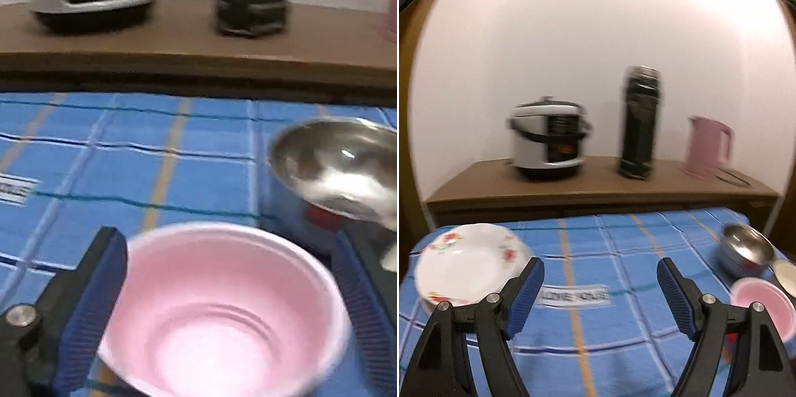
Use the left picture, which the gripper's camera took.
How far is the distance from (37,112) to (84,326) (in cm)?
40.3

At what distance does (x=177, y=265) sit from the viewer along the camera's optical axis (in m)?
0.224

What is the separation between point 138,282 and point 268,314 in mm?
72

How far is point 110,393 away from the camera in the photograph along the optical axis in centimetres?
18.9

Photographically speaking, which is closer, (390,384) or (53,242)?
(390,384)

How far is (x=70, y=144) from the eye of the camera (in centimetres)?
38.4

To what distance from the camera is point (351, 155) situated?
296mm

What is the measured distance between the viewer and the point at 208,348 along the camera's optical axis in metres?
0.212

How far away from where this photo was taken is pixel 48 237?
0.284 meters

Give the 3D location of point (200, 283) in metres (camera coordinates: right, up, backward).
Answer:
(0.001, -0.048, -0.228)

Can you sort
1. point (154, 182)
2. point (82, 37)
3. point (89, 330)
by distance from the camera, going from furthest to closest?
1. point (82, 37)
2. point (154, 182)
3. point (89, 330)

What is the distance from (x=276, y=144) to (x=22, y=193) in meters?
0.213

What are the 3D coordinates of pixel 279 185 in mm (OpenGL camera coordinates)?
(49, 8, -244)

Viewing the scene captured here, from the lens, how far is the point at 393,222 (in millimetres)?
217

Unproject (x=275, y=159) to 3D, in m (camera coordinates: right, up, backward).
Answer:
(0.052, 0.026, -0.272)

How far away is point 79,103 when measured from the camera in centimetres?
45.7

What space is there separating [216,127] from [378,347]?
13.67 inches

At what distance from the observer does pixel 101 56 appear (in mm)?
487

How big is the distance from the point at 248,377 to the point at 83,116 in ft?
1.090

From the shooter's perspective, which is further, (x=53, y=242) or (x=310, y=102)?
(x=310, y=102)

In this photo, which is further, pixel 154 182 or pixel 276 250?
pixel 154 182

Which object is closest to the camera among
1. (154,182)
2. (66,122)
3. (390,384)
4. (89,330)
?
(390,384)

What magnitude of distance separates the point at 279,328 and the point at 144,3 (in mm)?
532
